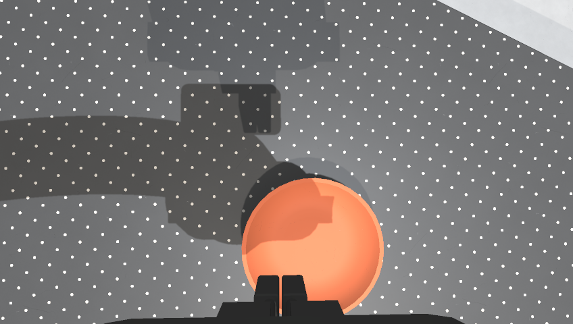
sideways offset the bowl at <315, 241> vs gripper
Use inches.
right by 1.1
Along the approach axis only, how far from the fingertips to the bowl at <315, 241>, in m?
0.116
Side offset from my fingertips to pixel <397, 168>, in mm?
right by 93
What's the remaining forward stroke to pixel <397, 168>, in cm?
12.0
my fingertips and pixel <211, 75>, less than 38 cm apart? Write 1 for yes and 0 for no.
1
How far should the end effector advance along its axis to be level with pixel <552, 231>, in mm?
120
